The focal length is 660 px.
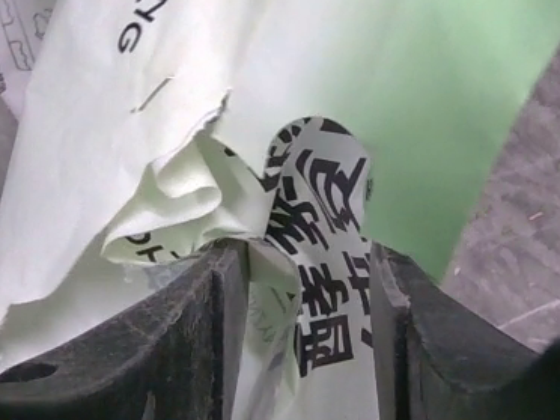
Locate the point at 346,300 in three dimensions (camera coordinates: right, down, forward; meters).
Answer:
(0.014, 0.019, 0.139)

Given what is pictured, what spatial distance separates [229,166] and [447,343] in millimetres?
61

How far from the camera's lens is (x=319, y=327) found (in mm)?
146

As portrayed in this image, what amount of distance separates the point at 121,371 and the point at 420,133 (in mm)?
61

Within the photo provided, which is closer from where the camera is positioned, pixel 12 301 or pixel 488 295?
pixel 12 301

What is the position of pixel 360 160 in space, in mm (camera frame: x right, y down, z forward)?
(15, -9, 120)

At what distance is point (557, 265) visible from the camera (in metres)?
0.351

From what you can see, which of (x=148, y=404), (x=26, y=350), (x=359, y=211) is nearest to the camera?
(x=148, y=404)

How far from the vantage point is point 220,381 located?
0.127 m

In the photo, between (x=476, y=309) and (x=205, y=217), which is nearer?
(x=205, y=217)

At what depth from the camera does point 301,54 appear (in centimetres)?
12.0

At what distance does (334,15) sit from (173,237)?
5.5 centimetres

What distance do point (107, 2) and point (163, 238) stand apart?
0.056m

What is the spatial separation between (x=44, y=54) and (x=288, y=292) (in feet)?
0.263

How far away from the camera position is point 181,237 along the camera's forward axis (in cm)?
13.7

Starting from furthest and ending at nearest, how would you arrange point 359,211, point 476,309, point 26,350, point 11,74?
point 476,309 → point 11,74 → point 26,350 → point 359,211

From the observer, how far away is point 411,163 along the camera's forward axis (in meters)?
0.111

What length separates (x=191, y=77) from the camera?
13.2cm

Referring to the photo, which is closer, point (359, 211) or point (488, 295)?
point (359, 211)

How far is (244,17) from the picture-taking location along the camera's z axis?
130mm

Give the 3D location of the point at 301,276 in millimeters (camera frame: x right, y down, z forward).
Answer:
(5, 14, 144)

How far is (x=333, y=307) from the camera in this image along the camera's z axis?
0.142 meters
